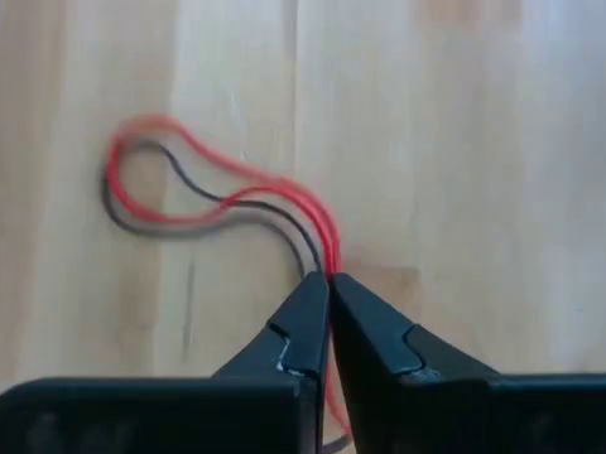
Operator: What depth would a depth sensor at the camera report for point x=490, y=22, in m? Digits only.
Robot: 0.152
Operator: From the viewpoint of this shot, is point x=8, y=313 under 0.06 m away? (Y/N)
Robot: N.
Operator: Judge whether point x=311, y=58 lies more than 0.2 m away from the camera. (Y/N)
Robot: N.
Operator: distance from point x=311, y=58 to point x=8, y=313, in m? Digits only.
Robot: 0.137
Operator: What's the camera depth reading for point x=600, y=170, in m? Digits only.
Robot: 0.143
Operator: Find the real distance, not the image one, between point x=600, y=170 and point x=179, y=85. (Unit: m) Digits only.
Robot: 0.152
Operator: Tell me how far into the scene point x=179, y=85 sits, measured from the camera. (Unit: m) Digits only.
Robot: 0.148
